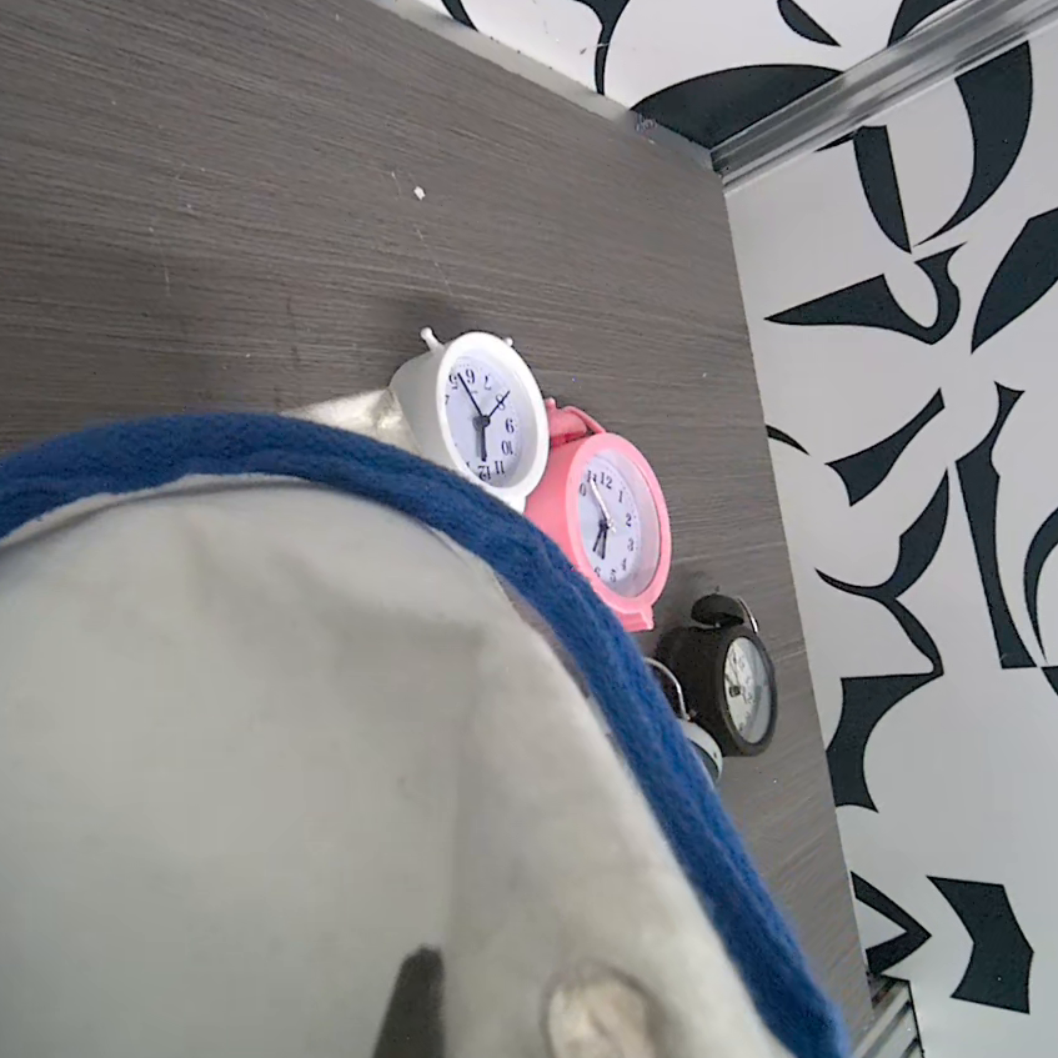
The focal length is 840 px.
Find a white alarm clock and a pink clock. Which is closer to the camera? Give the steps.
White alarm clock: at (469, 392), depth ≈ 44.4 cm
Pink clock: at (593, 502), depth ≈ 51.3 cm
Compare the depths: 44.4 < 51.3
Answer: white alarm clock
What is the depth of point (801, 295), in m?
0.796
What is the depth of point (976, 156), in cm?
68.6
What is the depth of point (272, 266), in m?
0.416
